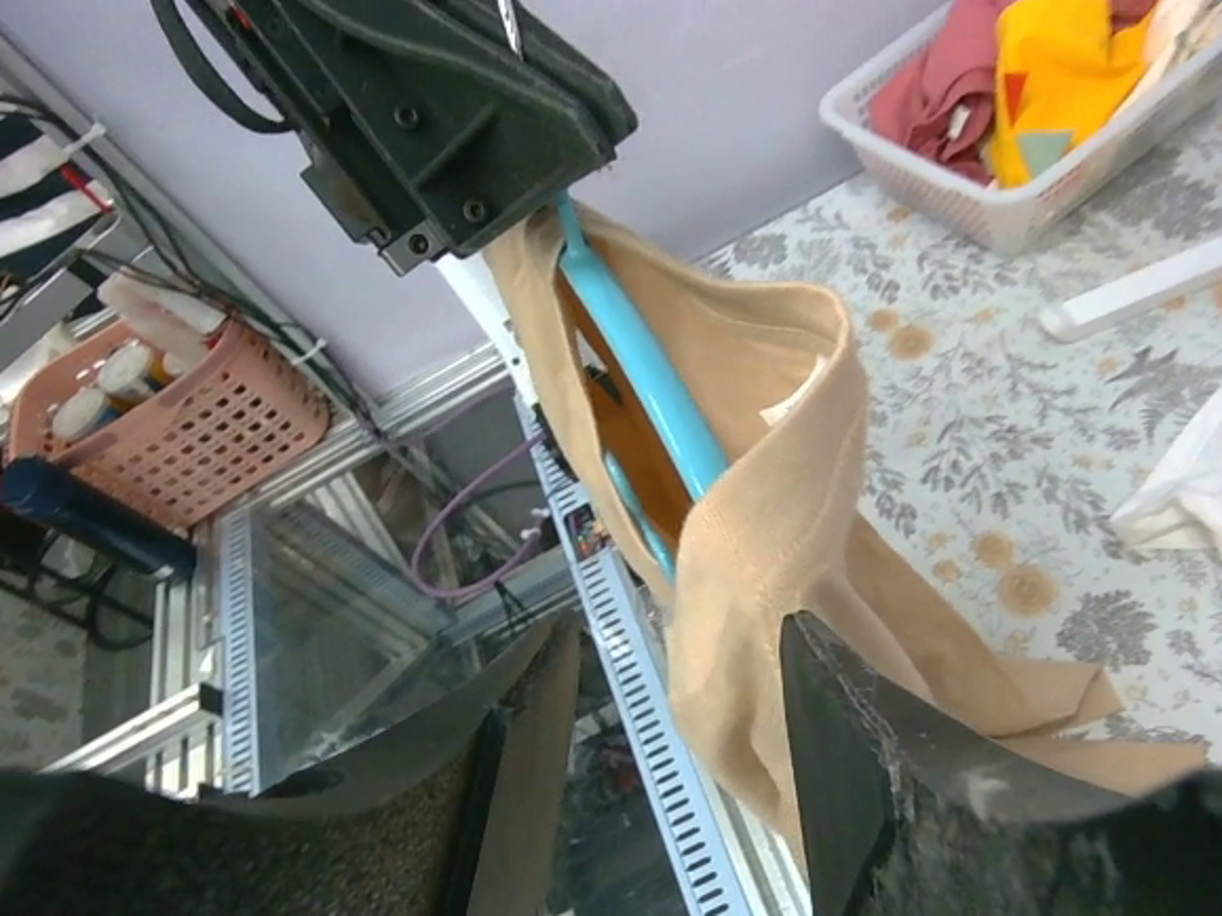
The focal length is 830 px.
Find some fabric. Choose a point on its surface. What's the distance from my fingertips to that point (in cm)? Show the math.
Where the fingertips would meet: at (679, 613), depth ≈ 14.9 cm
Fabric: at (1066, 72), depth ≈ 69.3 cm
Ahead = object depth - fingertip depth = 69.3 - 14.9 = 54.4 cm
Right of the fingertips ≈ 32.6 cm
Down from the fingertips ≈ -38.9 cm
Distance = √(ahead² + right² + down²) = √(54.4² + 32.6² + (-38.9)²) = 74.4 cm
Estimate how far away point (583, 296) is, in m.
0.236
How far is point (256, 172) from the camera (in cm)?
73.8
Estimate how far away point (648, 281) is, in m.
0.257
